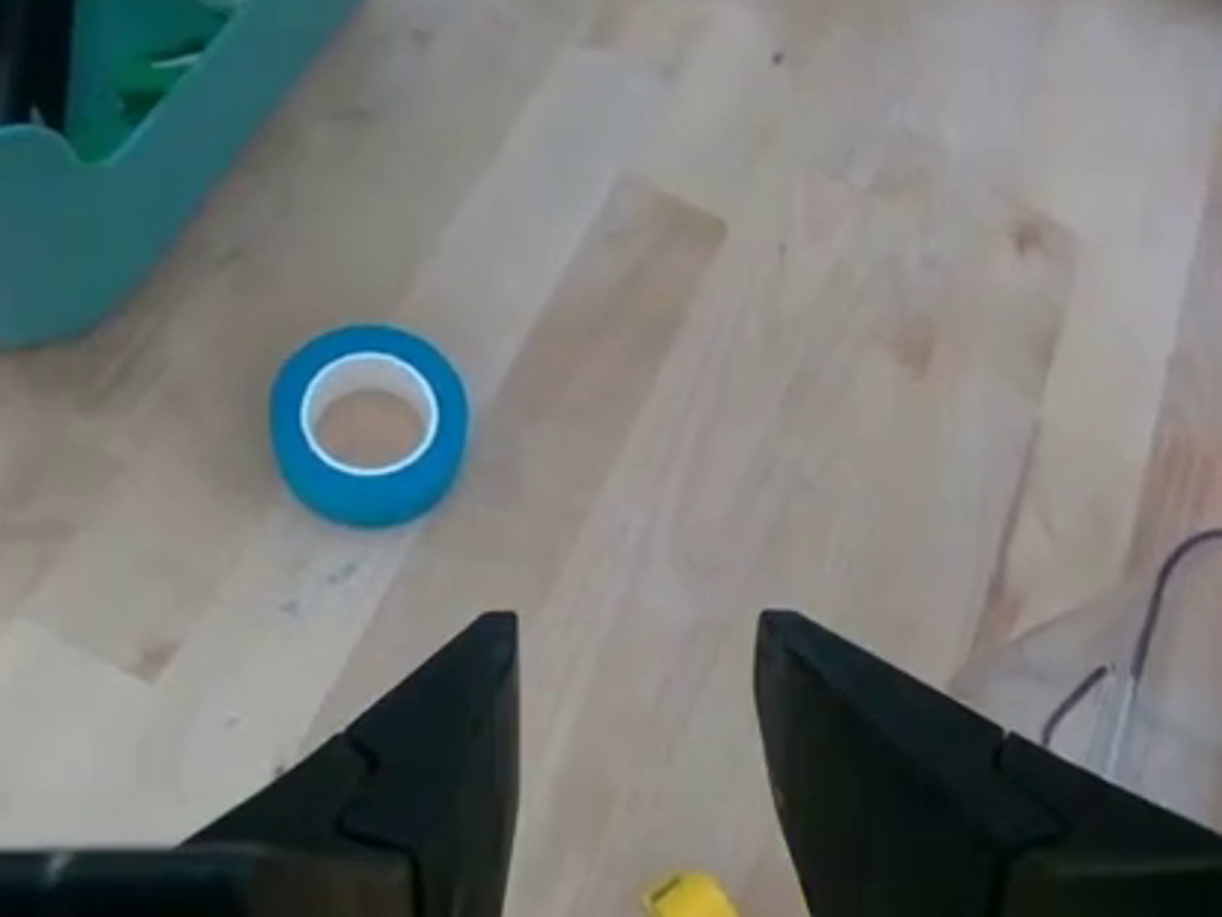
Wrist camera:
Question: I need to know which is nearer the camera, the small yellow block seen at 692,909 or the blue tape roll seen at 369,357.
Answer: The closer one is the small yellow block.

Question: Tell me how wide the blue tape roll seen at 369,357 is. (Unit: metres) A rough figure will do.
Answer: It's about 0.06m across.

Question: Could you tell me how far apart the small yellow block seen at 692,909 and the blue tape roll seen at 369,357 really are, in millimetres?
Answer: About 191mm.

